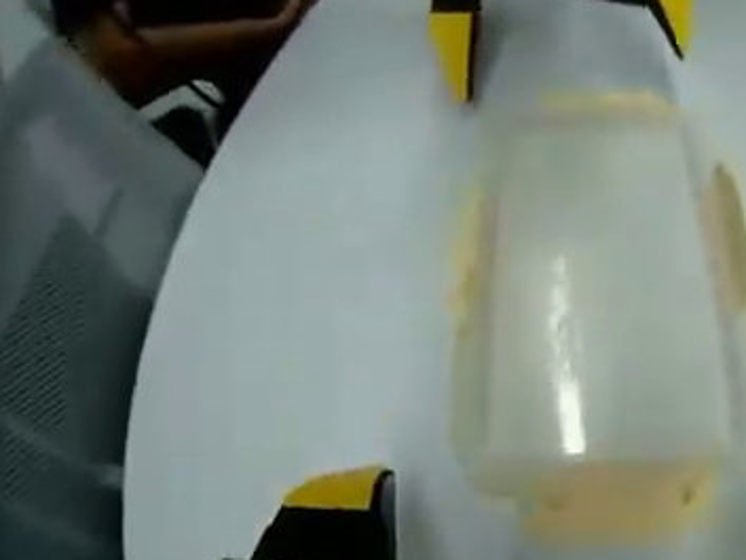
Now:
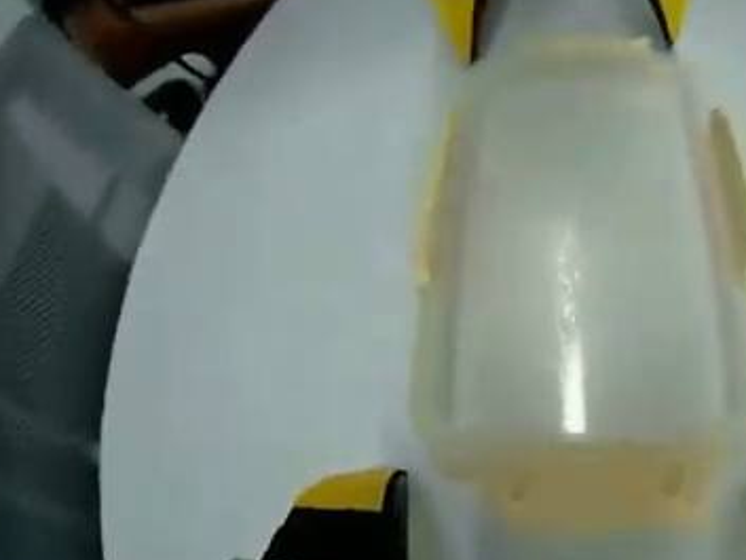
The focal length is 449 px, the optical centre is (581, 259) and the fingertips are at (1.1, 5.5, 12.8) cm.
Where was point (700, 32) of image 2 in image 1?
[699, 74]
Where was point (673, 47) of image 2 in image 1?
[672, 90]
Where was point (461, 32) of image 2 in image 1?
[458, 70]
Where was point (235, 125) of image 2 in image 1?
[250, 160]
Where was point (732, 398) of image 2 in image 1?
[736, 420]
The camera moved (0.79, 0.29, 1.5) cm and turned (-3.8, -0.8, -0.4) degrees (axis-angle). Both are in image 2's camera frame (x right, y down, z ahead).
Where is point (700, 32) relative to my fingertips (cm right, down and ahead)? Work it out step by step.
Match in image 1: (699, 74)
Lens distortion: too large to triangulate
Depth ≈ 22.3 cm
Right of the camera ≈ 6.7 cm
Down from the camera ≈ -12.8 cm
Offset = (right, down, depth) − fingertips = (6.7, -12.8, 22.3) − (1.1, 5.5, 12.8) = (5.6, -18.3, 9.5) cm
Would closing now pinch that exact spot? no
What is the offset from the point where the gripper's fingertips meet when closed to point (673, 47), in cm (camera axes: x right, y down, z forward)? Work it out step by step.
Match in image 1: (672, 90)
Lens distortion: too large to triangulate
Depth ≈ 21.4 cm
Right of the camera ≈ 4.8 cm
Down from the camera ≈ -11.2 cm
Offset = (right, down, depth) − fingertips = (4.8, -11.2, 21.4) − (1.1, 5.5, 12.8) = (3.7, -16.7, 8.6) cm
Would closing now pinch that exact spot? no
